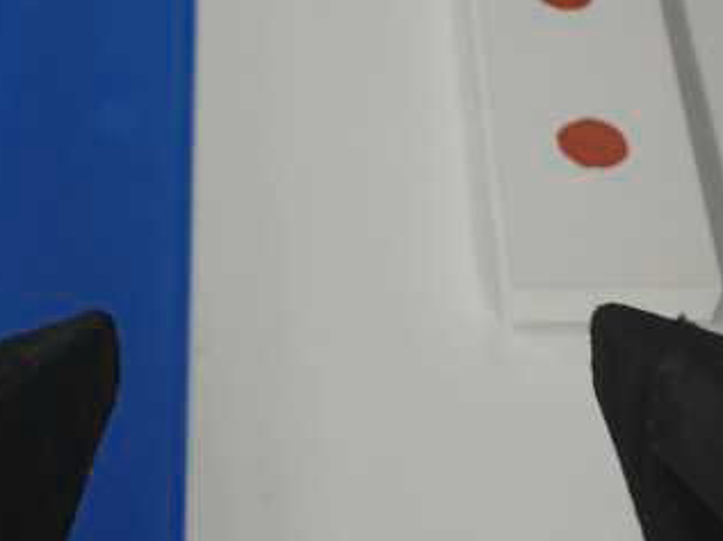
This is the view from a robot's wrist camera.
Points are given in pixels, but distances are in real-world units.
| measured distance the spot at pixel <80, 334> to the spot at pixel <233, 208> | 267 mm. |
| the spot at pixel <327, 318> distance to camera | 380 mm. |
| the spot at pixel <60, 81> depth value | 434 mm. |
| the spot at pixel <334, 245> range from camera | 394 mm. |
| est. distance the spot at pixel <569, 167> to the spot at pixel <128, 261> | 120 mm. |
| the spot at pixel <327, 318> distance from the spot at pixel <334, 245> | 24 mm. |
